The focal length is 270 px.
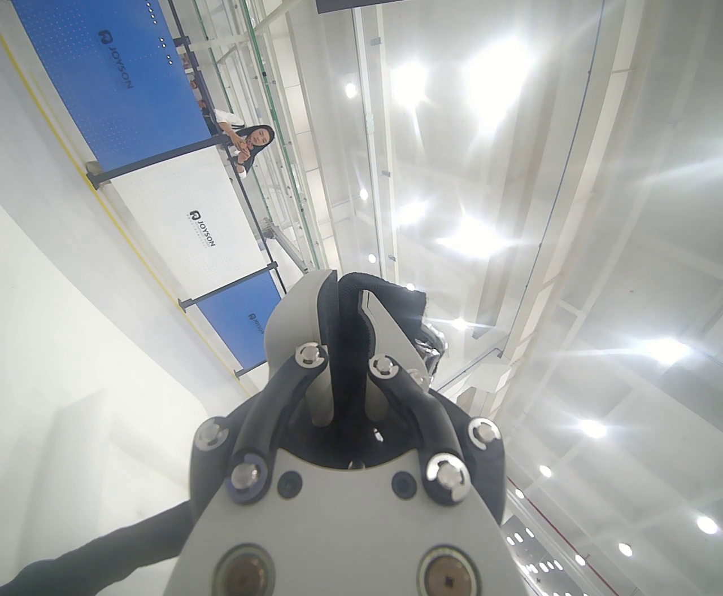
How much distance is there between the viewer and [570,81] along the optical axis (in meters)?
2.603

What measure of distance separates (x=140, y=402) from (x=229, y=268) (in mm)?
2932

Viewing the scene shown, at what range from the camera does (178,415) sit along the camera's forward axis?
1.649ft

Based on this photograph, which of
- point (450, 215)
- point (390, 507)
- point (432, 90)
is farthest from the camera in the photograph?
point (450, 215)

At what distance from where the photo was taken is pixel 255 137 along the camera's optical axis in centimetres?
252.0

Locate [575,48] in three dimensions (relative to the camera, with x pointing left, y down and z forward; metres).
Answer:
(-2.263, -2.520, 2.408)

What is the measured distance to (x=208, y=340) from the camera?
3.426 metres

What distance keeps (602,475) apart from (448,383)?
330.8 centimetres

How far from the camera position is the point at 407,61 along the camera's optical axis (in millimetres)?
3934

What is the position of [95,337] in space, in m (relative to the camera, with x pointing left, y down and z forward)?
(0.373, 0.057, 0.374)

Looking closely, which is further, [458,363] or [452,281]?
[458,363]

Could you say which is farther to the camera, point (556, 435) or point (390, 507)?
point (556, 435)

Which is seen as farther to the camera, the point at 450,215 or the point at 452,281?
the point at 452,281

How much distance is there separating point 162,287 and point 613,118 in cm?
507.3

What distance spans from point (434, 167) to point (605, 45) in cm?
258.7

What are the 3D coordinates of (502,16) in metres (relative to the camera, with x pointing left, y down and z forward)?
(-1.703, -3.168, 2.733)

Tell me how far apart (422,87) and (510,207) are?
227.3 centimetres

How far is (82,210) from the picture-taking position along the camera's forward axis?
1.836 metres

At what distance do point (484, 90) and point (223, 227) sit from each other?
367.7 cm

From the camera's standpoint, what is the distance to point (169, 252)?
8.954ft

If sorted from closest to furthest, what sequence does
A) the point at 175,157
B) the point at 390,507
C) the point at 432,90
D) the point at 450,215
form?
the point at 390,507, the point at 175,157, the point at 432,90, the point at 450,215

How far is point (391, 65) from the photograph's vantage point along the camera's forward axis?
416.8 centimetres

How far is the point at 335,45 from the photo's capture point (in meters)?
4.830
